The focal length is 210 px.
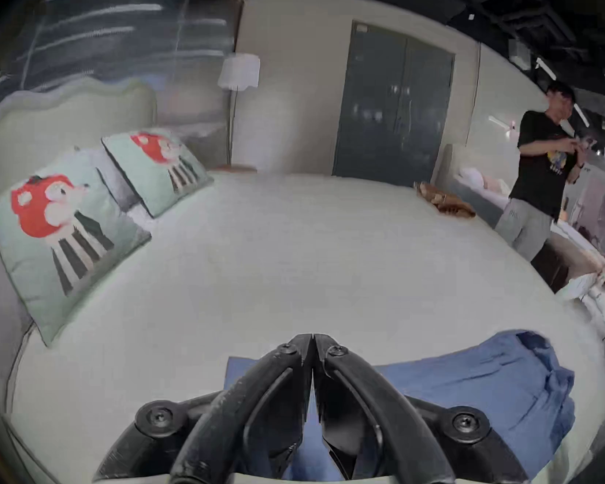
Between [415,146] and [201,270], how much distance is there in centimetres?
291.8

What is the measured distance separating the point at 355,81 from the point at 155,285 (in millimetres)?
2762

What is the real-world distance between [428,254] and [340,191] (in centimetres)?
50.8

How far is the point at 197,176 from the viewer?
81.9 centimetres

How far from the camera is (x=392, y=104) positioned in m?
2.09

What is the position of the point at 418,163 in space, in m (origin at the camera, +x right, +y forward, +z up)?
(1.596, 2.472, 1.107)

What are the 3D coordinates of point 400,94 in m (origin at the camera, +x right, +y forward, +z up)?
(1.194, 1.998, 1.881)

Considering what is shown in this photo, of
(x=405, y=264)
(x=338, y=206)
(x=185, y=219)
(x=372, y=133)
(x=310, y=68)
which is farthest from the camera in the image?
(x=372, y=133)

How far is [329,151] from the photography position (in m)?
2.47

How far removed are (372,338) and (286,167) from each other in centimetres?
257.9

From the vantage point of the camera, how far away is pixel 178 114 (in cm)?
131.2

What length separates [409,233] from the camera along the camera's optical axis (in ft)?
2.04

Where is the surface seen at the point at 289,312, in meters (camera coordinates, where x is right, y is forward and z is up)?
(-0.022, 0.341, -0.120)

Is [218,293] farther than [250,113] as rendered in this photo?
No

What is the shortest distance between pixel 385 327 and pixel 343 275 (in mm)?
147

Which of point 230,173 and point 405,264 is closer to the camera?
point 405,264

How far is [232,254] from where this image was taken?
1.542 feet

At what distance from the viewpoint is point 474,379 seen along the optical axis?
20.8cm

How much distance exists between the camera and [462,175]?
2152 mm

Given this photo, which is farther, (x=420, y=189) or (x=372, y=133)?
(x=372, y=133)

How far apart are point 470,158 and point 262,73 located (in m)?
2.94

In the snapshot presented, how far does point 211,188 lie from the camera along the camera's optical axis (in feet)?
2.82

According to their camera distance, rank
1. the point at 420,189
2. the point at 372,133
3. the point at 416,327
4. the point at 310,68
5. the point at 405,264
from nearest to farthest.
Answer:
the point at 416,327 < the point at 405,264 < the point at 420,189 < the point at 310,68 < the point at 372,133
